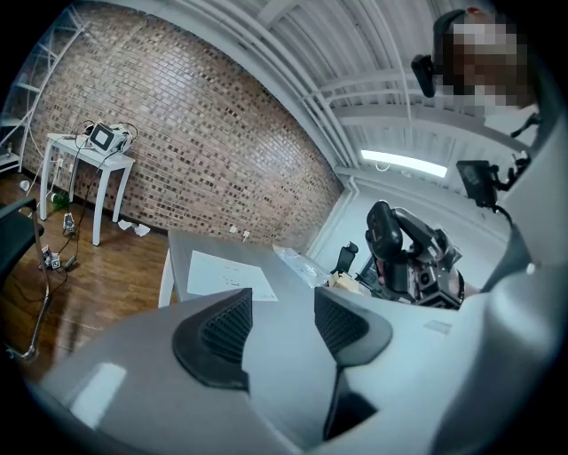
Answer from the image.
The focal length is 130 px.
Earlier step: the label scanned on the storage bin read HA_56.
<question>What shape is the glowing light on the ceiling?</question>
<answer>It is a long, thin rectangle.</answer>
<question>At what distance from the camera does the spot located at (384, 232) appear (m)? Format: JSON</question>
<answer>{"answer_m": 0.16}</answer>
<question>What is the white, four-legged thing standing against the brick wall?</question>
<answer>It is a small white table.</answer>
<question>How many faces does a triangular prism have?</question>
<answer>A triangular prism has five faces.</answer>
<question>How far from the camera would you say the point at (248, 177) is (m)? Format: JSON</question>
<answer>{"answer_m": 1.80}</answer>
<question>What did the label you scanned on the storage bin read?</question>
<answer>The label on the storage bin read HA_56.</answer>
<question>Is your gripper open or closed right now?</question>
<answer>Your gripper is open, with a gap between its two dark fingers.</answer>
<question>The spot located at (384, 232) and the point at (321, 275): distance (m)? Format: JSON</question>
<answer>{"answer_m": 0.87}</answer>
